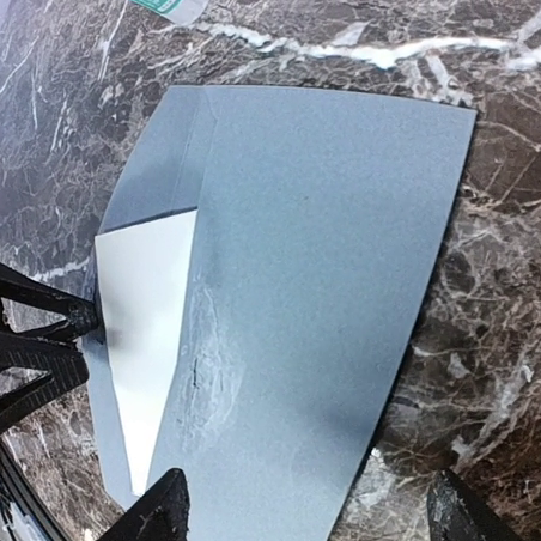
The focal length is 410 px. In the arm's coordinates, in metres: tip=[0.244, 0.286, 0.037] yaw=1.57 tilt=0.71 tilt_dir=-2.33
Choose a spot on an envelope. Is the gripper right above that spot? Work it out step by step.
Envelope: at (318, 233)
Spot straight below the gripper: (356, 455)
Offset right in the picture ≈ -0.012 m
Offset up in the picture ≈ 0.067 m
Picture right, in the arm's axes = (cos(yaw), sin(yaw)) = (cos(1.57), sin(1.57)) = (0.001, 1.000)
Picture up, in the arm's axes = (-sin(yaw), cos(yaw)) = (-1.000, 0.001)
Move = offset right × picture right + offset up × picture up = -0.012 × (0.001, 1.000) + 0.067 × (-1.000, 0.001) = (-0.067, -0.012) m
Target = tip + move = (0.244, 0.286) + (-0.067, -0.012) = (0.177, 0.274) m
Distance to move = √((-0.067)² + (-0.012)²) = 0.068 m
Lined up (within 0.02 m)? 0.068 ≥ 0.02, so no
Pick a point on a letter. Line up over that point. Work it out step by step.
Letter: at (151, 305)
Spot straight below the gripper: (356, 455)
Offset right in the picture ≈ -0.092 m
Offset up in the picture ≈ 0.044 m
Picture right, in the arm's axes = (cos(yaw), sin(yaw)) = (cos(1.57), sin(1.57)) = (0.001, 1.000)
Picture up, in the arm's axes = (-sin(yaw), cos(yaw)) = (-1.000, 0.001)
Move = offset right × picture right + offset up × picture up = -0.092 × (0.001, 1.000) + 0.044 × (-1.000, 0.001) = (-0.044, -0.092) m
Target = tip + move = (0.244, 0.286) + (-0.044, -0.092) = (0.200, 0.194) m
Distance to move = √((-0.044)² + (-0.092)²) = 0.102 m
Lined up already (within 0.02 m)? 0.102 ≥ 0.02, so no
